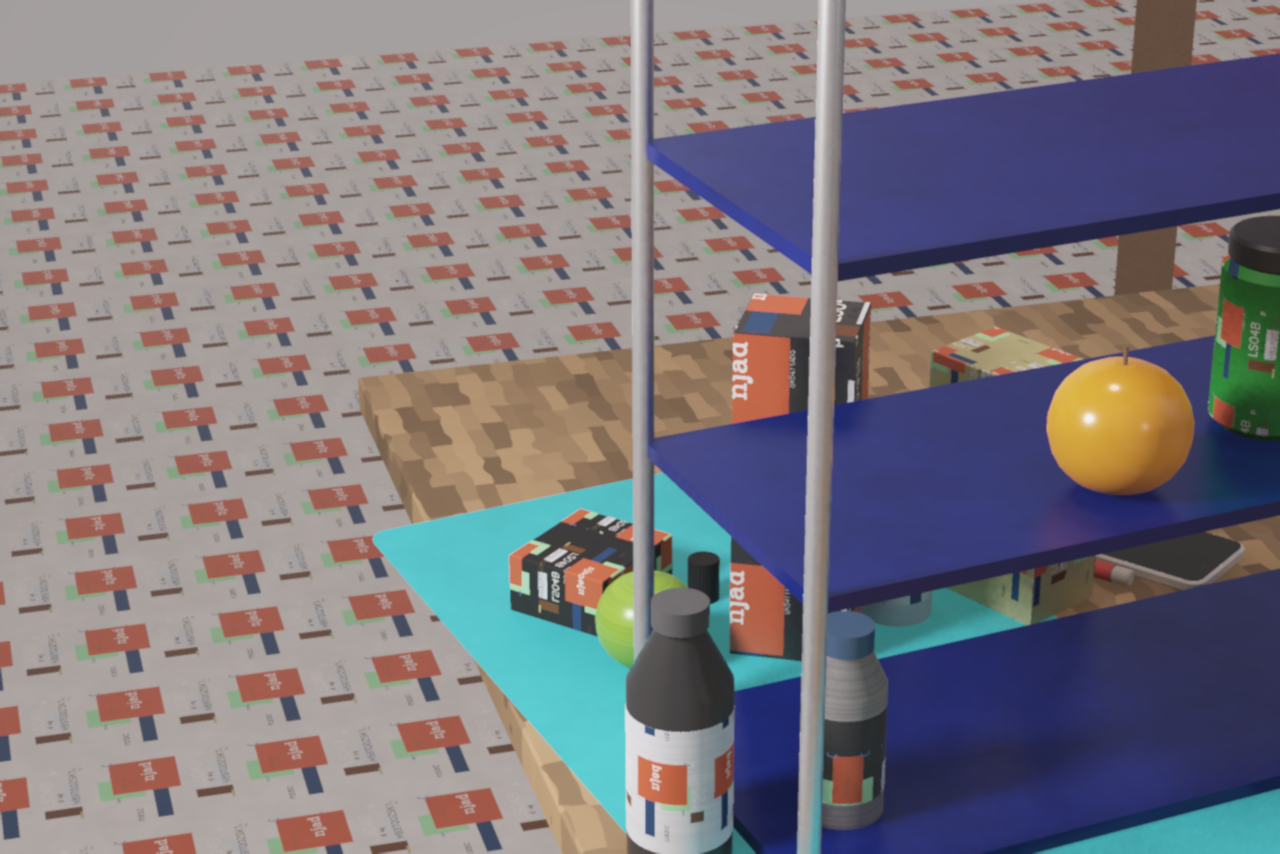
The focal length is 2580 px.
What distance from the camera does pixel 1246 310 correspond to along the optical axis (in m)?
1.390

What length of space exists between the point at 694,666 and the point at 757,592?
0.803 feet

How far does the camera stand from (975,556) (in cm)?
129.2

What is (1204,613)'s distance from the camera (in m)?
1.600

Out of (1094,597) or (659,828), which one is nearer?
(659,828)

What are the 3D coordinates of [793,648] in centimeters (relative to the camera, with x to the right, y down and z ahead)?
(9.3, 13.4, 156.1)

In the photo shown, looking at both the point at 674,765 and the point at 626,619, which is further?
the point at 626,619

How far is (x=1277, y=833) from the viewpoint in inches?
54.71

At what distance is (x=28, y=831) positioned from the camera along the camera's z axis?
117.32 inches

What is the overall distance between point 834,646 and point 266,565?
2.337 metres

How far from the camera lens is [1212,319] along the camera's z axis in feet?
6.821

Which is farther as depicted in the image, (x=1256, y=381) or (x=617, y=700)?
(x=617, y=700)

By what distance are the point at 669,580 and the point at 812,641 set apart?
11.63 inches

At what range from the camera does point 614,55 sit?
595.6 centimetres

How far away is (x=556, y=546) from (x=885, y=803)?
1.029 ft

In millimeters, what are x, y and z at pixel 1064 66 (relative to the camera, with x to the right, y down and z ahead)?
(963, -818, 5861)

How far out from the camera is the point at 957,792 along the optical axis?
1.412m
